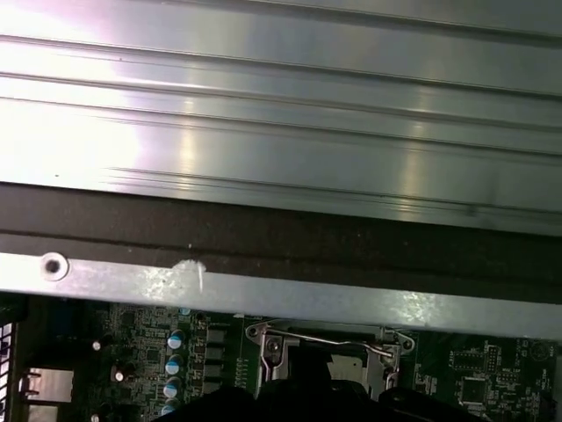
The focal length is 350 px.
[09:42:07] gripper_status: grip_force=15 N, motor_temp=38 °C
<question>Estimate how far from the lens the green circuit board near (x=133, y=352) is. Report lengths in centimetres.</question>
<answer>Its depth is about 20.6 cm.</answer>
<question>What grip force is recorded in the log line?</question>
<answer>The recorded grip force is 15 N.</answer>
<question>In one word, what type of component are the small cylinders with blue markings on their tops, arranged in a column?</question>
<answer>Capacitors</answer>
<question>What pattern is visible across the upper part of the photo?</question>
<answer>Parallel ridges and grooves</answer>
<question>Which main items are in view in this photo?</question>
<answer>The photo shows a ribbed silver metal surface, a dark strip, a silver metal edge with a round hole, and a green circuit board with a metal-framed processor socket.</answer>
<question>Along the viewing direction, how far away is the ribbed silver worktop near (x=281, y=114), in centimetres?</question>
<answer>I'd say 23.1 cm.</answer>
